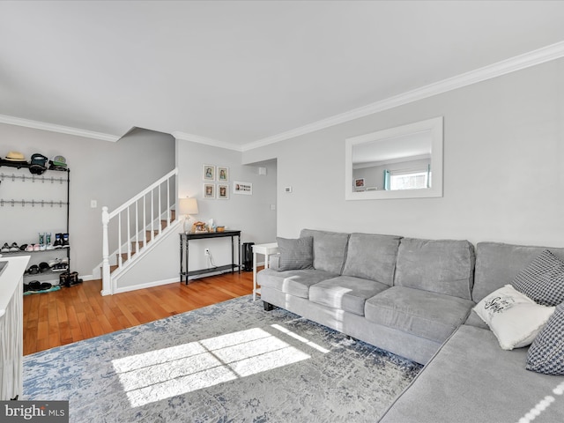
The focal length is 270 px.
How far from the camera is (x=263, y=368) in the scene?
6.38 feet

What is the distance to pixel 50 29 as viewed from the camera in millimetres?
1815

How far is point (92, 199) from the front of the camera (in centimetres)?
436

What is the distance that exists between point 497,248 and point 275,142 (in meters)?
3.28

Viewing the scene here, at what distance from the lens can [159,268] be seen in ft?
13.6

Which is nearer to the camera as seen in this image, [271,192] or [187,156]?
[187,156]

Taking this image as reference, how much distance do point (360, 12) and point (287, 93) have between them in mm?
1245

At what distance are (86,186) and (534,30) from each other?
5.57 m

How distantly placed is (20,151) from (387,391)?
5.23 meters

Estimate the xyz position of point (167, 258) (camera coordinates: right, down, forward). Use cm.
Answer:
(-182, 75, 423)

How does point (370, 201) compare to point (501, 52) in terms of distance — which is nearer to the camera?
point (501, 52)

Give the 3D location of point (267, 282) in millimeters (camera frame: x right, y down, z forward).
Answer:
(-162, 792, 2965)

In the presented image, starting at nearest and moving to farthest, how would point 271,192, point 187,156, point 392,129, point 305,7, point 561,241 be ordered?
point 305,7
point 561,241
point 392,129
point 187,156
point 271,192

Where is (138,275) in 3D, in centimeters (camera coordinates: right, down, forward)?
(-212, 94, 392)

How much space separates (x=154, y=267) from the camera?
409 centimetres

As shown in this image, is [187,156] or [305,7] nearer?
[305,7]

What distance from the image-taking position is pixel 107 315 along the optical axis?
294 centimetres

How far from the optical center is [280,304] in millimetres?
2883

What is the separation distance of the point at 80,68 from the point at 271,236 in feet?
13.7

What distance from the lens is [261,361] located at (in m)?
2.03

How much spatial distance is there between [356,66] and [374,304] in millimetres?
1990

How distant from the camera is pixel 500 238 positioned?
229 centimetres

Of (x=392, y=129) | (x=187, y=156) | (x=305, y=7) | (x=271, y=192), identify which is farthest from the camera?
(x=271, y=192)
